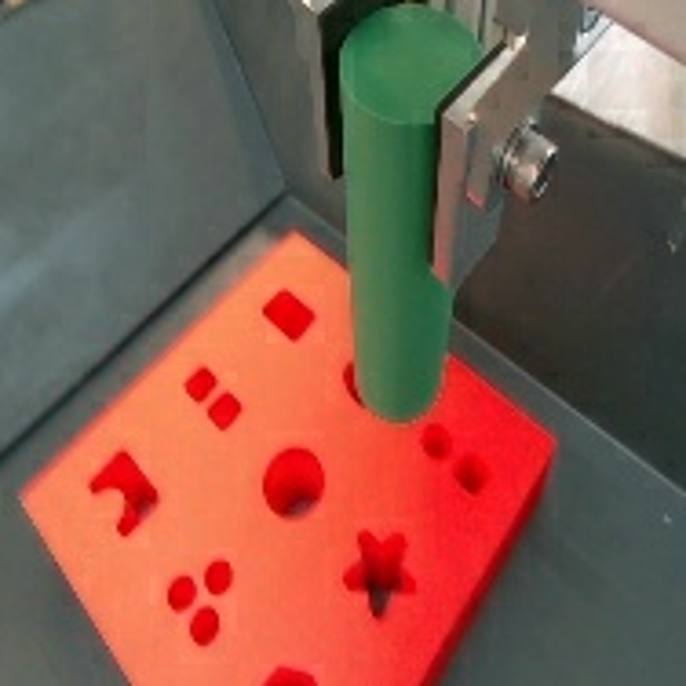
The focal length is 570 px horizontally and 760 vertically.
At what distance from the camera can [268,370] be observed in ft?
1.246

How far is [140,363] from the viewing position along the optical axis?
452 millimetres

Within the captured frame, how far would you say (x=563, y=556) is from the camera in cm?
35.2

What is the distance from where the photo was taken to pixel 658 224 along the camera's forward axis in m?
0.320

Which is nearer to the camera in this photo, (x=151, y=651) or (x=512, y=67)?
(x=512, y=67)

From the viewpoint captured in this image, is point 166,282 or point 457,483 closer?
point 457,483

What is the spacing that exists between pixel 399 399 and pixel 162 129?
38.3 centimetres

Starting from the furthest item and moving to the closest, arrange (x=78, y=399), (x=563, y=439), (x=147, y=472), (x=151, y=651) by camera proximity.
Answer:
(x=78, y=399), (x=563, y=439), (x=147, y=472), (x=151, y=651)

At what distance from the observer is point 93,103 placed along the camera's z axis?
46.7cm

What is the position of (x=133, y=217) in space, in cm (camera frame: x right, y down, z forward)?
(-17.1, -7.8, 47.1)

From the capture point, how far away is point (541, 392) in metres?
0.411

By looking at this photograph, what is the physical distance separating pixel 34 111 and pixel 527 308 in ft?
1.286

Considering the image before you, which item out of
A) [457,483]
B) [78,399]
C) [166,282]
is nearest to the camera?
[457,483]

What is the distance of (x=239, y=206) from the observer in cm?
51.4

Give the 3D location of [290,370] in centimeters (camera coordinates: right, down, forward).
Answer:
(-3.4, 1.3, 37.8)

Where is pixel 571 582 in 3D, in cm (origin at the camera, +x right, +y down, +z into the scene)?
(14.0, 11.0, 34.4)

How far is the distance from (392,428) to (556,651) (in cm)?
13.5

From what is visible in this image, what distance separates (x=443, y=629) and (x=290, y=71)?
349mm

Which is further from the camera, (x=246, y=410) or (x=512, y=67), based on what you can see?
(x=246, y=410)

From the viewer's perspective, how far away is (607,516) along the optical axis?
14.24 inches

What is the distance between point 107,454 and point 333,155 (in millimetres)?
271

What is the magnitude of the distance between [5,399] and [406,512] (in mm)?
297

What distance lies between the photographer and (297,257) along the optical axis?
42.9 cm
